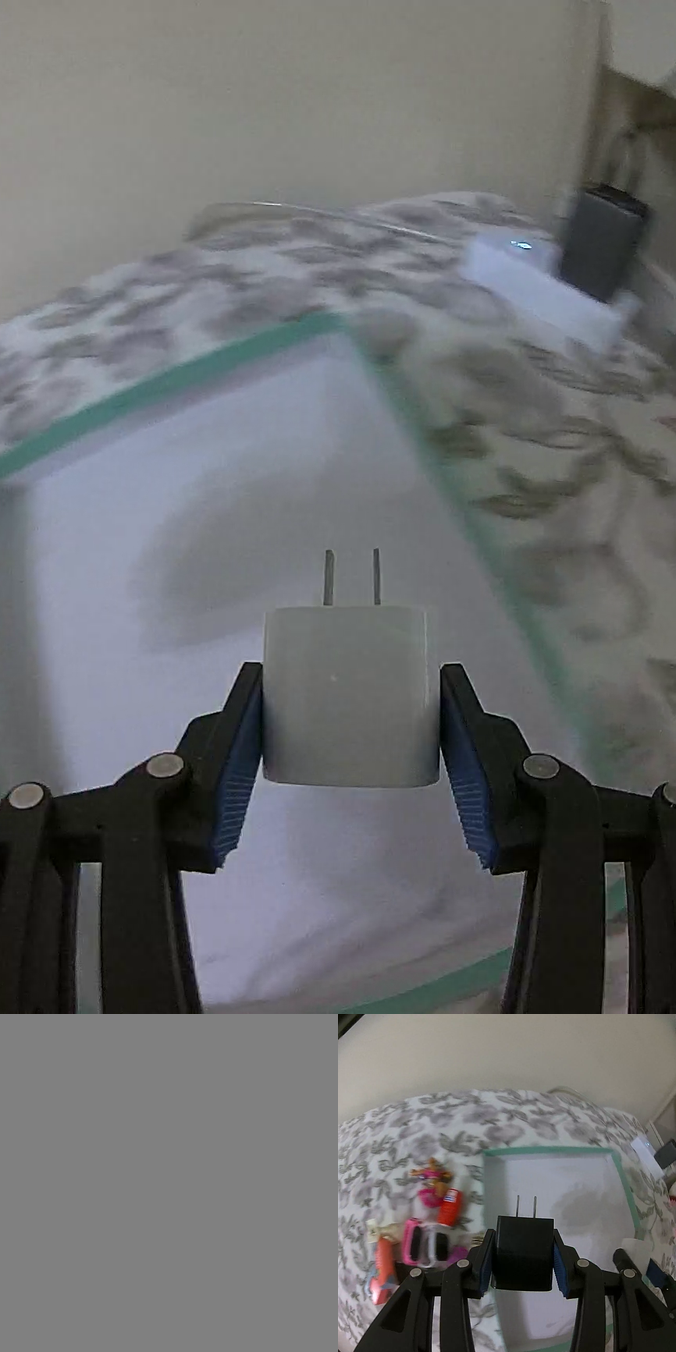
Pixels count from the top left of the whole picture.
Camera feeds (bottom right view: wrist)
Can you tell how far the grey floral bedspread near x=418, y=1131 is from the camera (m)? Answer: Somewhere near 0.289 metres.
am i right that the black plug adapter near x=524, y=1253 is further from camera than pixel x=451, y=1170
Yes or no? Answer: No.
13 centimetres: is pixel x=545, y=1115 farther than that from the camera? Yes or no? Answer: Yes.
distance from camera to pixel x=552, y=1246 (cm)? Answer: Its depth is about 9.0 centimetres.
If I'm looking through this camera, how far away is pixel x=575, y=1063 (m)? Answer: Somewhere near 0.291 metres.
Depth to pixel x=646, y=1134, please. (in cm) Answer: Somewhere near 39.3 centimetres.
